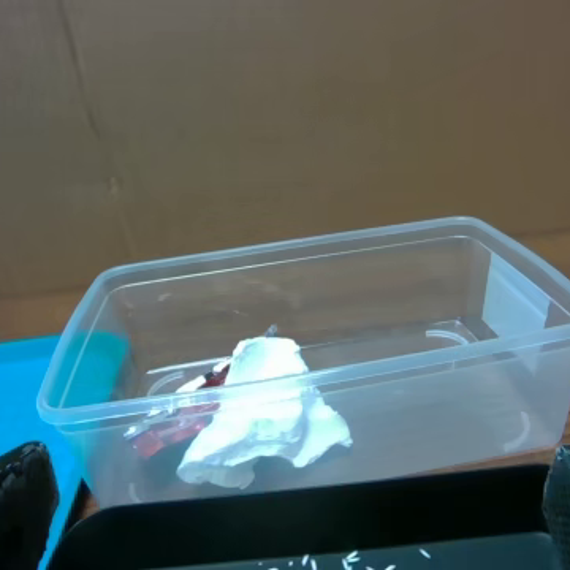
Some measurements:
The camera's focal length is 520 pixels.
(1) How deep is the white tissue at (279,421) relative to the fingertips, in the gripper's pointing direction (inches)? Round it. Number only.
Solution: 6
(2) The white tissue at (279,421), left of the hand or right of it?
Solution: left
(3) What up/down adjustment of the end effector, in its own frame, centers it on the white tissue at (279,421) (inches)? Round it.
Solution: 5 down
